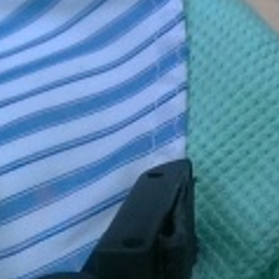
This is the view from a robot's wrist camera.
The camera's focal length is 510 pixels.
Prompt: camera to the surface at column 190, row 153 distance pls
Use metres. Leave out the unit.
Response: 0.101

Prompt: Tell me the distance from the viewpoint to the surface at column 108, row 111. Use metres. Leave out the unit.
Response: 0.111

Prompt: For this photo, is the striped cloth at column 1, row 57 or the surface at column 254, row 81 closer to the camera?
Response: surface at column 254, row 81

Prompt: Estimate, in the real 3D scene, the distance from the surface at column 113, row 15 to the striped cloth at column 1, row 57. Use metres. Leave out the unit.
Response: 0.028

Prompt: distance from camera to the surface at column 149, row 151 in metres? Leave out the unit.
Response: 0.104

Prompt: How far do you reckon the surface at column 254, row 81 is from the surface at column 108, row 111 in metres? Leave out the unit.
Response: 0.031

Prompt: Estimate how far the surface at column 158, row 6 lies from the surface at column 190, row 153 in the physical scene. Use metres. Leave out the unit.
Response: 0.037

